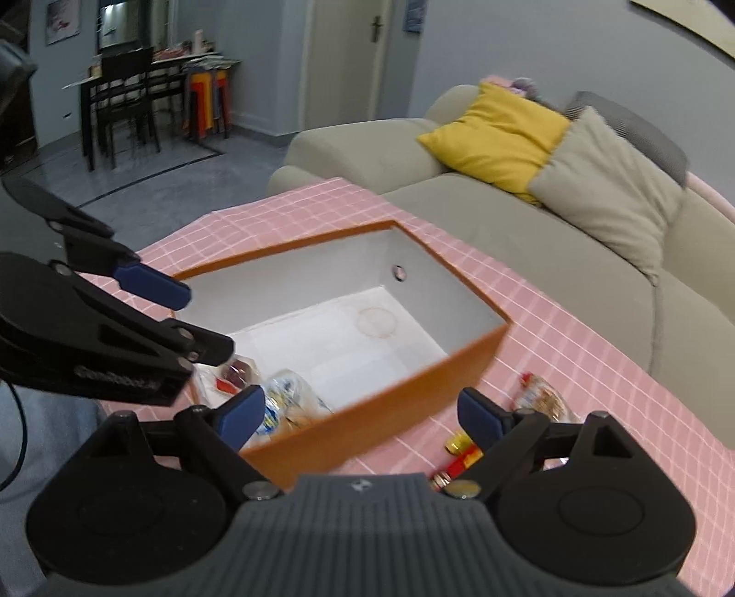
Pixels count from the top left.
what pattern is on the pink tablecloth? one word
Checkered
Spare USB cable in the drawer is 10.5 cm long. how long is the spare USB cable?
10.5 cm
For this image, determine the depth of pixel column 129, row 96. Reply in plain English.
I'd estimate 208 centimeters.
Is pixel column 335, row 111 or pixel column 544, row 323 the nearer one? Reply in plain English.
Pixel column 544, row 323 is closer to the camera.
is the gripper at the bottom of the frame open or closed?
Open
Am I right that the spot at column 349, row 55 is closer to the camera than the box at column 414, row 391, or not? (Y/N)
N
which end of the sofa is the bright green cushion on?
No green cushion; the bright one's yellow
